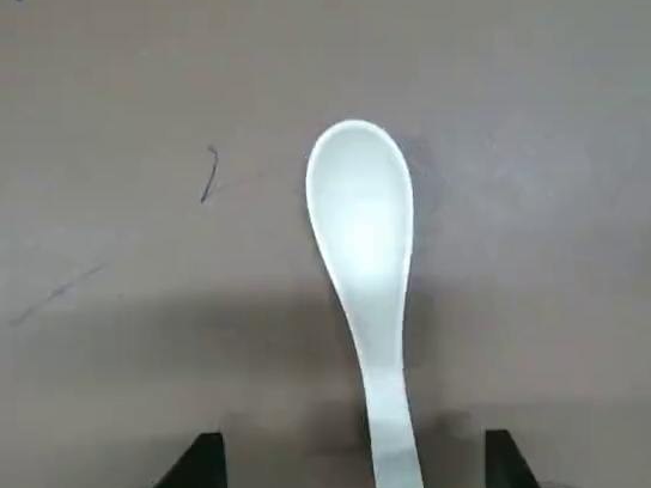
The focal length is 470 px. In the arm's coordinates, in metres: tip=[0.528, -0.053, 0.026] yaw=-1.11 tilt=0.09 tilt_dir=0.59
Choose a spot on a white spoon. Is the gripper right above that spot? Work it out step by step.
White spoon: pixel (357, 174)
Going straight down, the gripper lands at: (362, 418)
Error right in the image ≈ 0.000 m
Error up in the image ≈ 0.088 m
Image right, in the arm's axes = (cos(yaw), sin(yaw)) = (cos(-1.11), sin(-1.11)) = (0.445, -0.896)
Image up, in the arm's axes = (-sin(yaw), cos(yaw)) = (0.896, 0.445)
Move = error right × image right + error up × image up = 0.000 × (0.445, -0.896) + 0.088 × (0.896, 0.445) = (0.079, 0.039) m
Target = tip + move = (0.528, -0.053) + (0.079, 0.039) = (0.607, -0.014) m
Length of the move = √(0.079² + 0.039²) = 0.088 m
Lined up (within 0.02 m)? 0.088 ≥ 0.02, so no
